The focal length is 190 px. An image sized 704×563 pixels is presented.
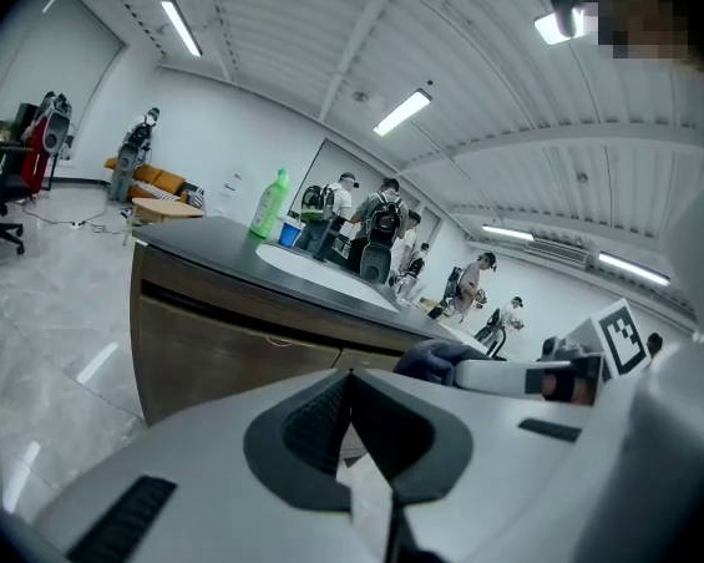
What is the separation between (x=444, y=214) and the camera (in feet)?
15.096

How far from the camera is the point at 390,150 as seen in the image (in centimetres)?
331.3

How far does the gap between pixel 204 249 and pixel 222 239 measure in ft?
0.355

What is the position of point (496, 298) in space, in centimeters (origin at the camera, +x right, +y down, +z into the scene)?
(369.8, 43.9, 419.2)

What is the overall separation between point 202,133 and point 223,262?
13.787 feet

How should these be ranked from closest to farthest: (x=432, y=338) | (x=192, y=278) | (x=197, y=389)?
(x=192, y=278) → (x=197, y=389) → (x=432, y=338)

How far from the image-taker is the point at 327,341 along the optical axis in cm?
35.4

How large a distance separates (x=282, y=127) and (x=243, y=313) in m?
4.079

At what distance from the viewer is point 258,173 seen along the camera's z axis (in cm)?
296.5

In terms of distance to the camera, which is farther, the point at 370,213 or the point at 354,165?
the point at 354,165

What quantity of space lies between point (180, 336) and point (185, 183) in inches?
155.85

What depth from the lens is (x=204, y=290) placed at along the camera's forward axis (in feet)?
0.765

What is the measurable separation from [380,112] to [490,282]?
4695 millimetres

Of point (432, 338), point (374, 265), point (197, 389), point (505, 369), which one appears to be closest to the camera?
point (505, 369)

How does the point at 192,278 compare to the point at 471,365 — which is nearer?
the point at 471,365

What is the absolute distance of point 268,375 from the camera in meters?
0.328

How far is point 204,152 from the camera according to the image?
245.7cm

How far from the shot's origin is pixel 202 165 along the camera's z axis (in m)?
2.519

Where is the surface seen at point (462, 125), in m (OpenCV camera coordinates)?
(1.457, -2.013, 1.823)

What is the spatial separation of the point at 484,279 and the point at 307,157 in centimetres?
528.4

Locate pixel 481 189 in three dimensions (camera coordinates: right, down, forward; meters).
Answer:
(2.490, -1.737, 3.014)

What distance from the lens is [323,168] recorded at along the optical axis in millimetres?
3435
